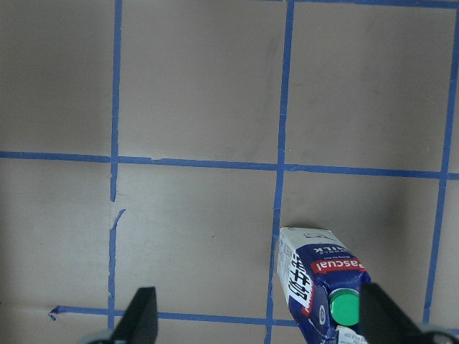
My fingers reach the green cap once I move 91 mm to the right, 72 mm down and 140 mm forward.
Relative to the end effector, the red label at (320, 266) falls on the right.
The forward distance from the fingertips along the tool axis to the red label at (320, 266) is 166 mm.
